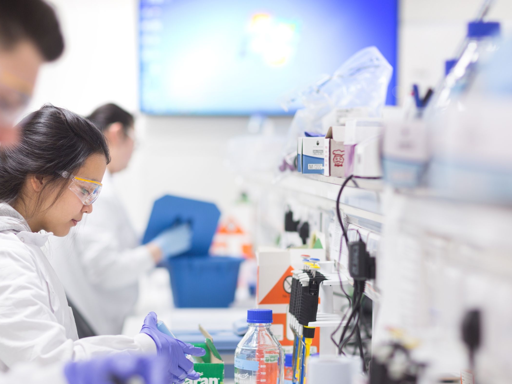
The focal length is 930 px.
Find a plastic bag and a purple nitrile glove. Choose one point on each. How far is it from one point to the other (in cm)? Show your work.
Plastic bag: pixel (340, 93), depth: about 183.8 cm
Purple nitrile glove: pixel (122, 370), depth: about 115.3 cm
Difference in the image plane: about 58.3 cm
Depth difference = 183.8 - 115.3 = 68.5 cm
Distance = sqrt(difference in the image plane^2 + depth difference^2) = sqrt(58.3^2 + 68.5^2) = 90.0 cm
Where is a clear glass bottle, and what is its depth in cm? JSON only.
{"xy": [258, 359], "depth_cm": 165.4}
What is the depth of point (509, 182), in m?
1.003
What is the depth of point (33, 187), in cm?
160.6
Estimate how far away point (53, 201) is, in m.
1.604
